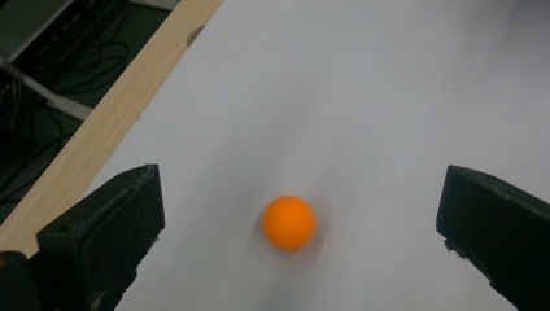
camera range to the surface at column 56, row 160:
14 inches
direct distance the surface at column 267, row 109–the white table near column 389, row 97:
5 inches
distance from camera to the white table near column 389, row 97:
11 inches
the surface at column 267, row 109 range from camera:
12 inches
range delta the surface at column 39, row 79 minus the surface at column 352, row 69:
50 inches
